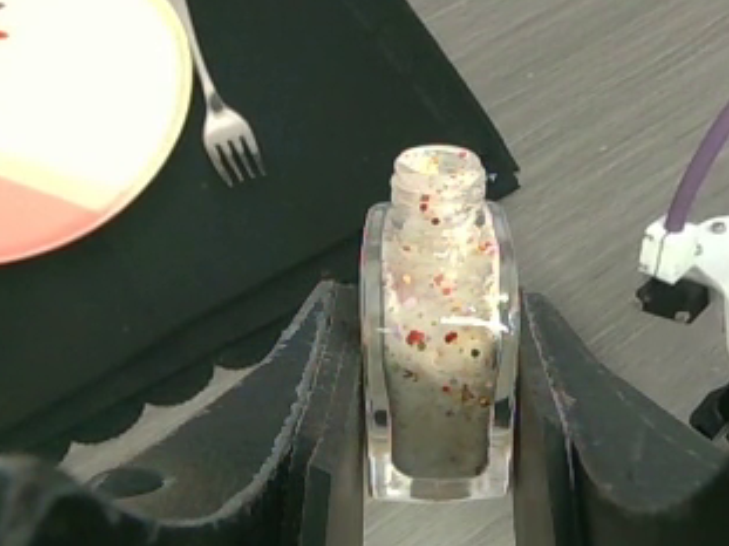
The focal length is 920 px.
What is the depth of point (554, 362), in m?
0.112
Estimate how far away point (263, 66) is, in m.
0.532
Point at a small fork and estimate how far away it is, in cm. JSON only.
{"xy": [230, 146], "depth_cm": 50.6}
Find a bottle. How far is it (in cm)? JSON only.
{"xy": [439, 254], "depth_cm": 11.9}
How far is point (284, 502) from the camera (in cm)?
7.3
